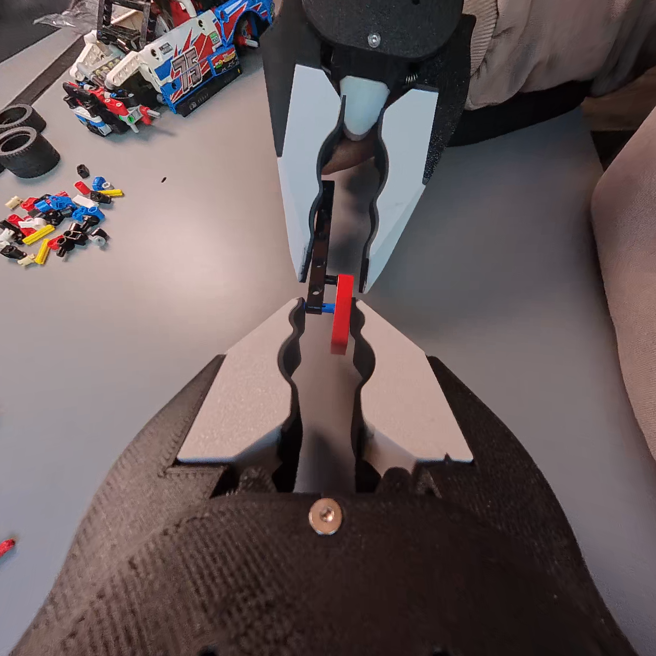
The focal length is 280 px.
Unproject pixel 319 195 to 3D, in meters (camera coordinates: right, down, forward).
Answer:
(-0.005, -0.069, 0.143)

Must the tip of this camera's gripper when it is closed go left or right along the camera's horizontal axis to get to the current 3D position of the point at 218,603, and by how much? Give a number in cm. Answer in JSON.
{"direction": "left", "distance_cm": 1.6}

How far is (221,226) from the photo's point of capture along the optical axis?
0.222 m

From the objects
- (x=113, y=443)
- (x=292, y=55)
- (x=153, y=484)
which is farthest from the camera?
(x=113, y=443)

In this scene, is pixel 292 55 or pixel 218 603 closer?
pixel 218 603

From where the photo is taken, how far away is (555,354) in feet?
0.535

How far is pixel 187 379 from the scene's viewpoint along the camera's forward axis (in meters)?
0.170

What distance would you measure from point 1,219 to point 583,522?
17.96 inches

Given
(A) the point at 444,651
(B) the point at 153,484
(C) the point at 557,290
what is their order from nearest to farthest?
1. (A) the point at 444,651
2. (B) the point at 153,484
3. (C) the point at 557,290

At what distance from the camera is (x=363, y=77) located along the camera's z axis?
144mm

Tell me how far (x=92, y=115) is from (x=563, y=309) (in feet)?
1.403

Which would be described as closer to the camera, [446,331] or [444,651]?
[444,651]

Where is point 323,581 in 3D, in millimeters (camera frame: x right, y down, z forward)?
(-1, 39, 43)

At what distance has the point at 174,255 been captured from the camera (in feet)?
0.696

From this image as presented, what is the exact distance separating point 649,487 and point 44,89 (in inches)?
25.37

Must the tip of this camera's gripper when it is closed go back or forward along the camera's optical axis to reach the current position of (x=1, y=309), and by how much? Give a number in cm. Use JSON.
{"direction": "forward", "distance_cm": 4.7}

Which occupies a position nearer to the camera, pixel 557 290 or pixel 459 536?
pixel 459 536

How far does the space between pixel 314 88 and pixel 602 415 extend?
0.224 meters

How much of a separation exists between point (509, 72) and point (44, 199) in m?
0.396

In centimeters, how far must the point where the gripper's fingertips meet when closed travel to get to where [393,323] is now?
5.0

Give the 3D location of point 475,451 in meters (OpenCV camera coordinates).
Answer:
(0.035, 0.029, 0.065)

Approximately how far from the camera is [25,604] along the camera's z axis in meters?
0.128

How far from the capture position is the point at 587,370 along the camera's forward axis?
158 mm

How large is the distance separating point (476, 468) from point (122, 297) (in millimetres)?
234

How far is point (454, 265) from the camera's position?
0.194 m

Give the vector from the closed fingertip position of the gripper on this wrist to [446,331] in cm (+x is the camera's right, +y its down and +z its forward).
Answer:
(7.5, 1.6, 2.1)

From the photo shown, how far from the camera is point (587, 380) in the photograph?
15.6 cm
